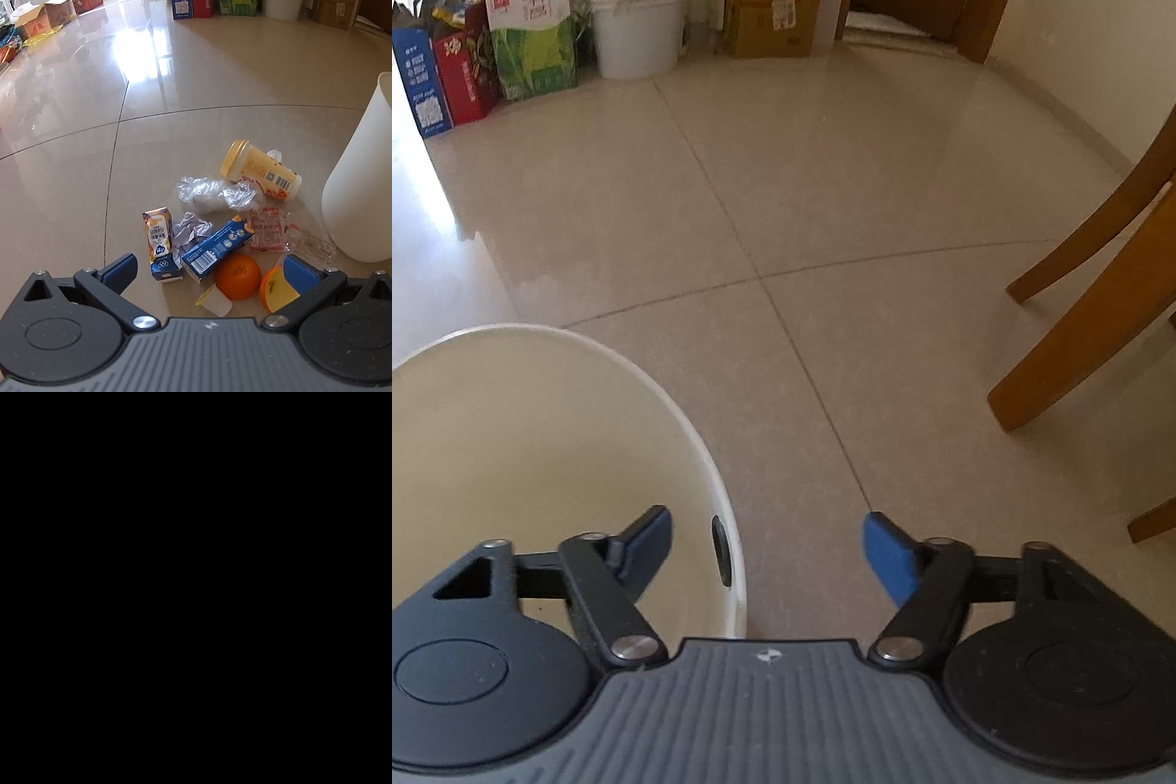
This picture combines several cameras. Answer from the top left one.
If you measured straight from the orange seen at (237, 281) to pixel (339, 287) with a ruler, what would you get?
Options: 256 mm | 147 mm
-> 256 mm
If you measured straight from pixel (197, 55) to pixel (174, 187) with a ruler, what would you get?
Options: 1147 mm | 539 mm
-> 539 mm
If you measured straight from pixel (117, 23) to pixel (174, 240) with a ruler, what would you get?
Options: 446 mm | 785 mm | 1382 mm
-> 1382 mm
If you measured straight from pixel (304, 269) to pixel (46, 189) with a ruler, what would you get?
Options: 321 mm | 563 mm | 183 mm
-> 563 mm
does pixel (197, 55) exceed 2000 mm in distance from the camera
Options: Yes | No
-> No
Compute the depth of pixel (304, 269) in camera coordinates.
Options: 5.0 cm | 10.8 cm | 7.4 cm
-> 10.8 cm
